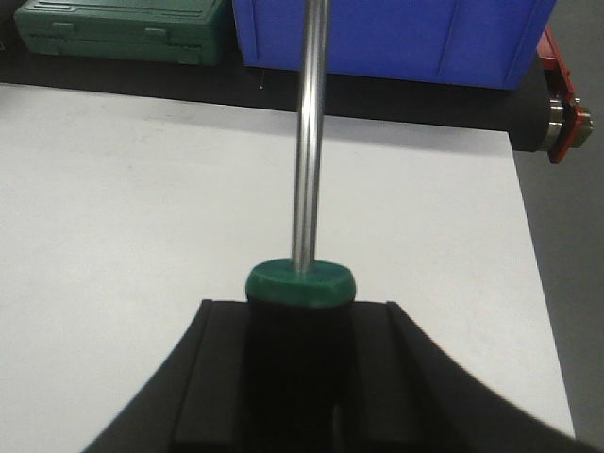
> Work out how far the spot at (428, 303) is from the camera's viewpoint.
51.4cm
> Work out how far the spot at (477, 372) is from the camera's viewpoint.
45.7cm
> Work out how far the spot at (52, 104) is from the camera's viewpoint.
78.1cm
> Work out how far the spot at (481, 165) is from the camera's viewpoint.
67.3cm
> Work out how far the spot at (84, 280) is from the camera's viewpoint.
53.6cm
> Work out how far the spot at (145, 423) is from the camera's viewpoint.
7.3cm
